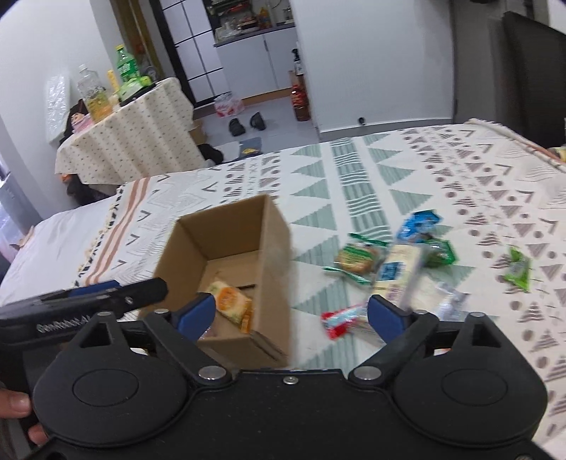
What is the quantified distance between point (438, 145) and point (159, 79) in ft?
10.644

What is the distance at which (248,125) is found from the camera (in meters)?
2.095

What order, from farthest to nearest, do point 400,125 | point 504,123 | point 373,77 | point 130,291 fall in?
point 400,125 → point 373,77 → point 504,123 → point 130,291

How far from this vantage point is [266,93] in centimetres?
248.7

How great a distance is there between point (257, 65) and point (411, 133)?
91.28 inches

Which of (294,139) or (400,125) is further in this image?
(294,139)

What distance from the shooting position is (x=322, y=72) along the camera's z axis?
1319 mm

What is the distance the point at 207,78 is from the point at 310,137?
2.044 meters

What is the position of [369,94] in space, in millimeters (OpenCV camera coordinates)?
(482, -837, 1392)

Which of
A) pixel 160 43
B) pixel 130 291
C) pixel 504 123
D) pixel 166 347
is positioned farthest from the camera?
pixel 160 43

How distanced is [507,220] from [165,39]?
3.615 metres

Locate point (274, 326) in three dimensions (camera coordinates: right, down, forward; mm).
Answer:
(-15, 88, 238)

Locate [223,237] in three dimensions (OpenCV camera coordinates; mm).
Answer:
(-103, 7, 400)

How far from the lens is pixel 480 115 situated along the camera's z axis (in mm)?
1092

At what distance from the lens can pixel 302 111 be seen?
184.9 cm

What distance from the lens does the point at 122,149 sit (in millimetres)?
732

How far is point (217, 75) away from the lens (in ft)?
9.041

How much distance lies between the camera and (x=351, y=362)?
0.264m

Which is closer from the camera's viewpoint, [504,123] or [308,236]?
[308,236]

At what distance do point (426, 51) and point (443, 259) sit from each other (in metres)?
1.512

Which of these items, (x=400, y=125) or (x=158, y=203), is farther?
(x=400, y=125)

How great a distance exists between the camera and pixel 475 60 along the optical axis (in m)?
0.928

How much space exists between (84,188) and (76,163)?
0.543 m
